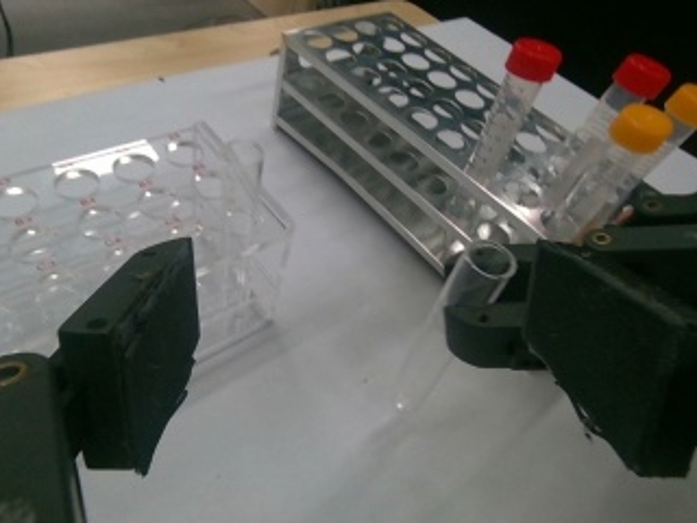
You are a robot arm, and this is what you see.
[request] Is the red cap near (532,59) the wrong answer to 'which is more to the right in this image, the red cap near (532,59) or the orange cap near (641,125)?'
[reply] yes
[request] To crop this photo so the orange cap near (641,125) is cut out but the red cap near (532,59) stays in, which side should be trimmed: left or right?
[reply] right
